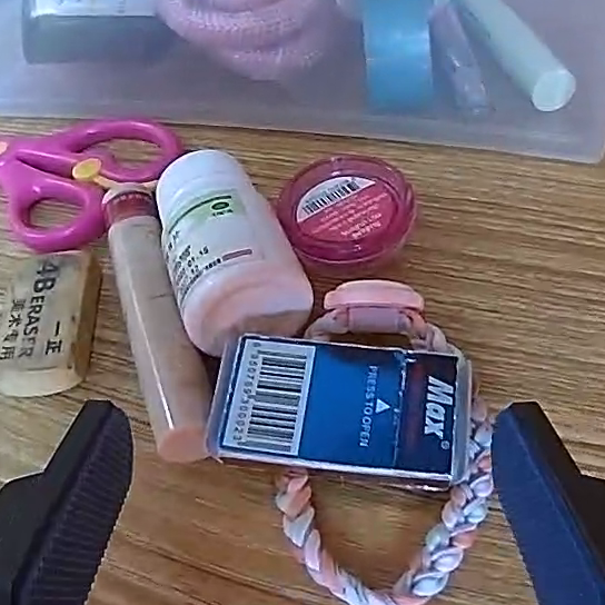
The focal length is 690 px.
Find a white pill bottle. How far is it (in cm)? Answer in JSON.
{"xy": [227, 248], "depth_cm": 14.9}
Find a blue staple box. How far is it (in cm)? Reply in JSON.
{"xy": [344, 415], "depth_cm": 13.4}
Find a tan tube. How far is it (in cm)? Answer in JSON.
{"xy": [155, 354], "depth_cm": 14.8}
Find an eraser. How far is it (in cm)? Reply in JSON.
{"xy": [43, 326], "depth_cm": 16.3}
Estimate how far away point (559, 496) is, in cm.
8.4
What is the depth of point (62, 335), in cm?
16.1
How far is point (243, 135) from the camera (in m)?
0.222
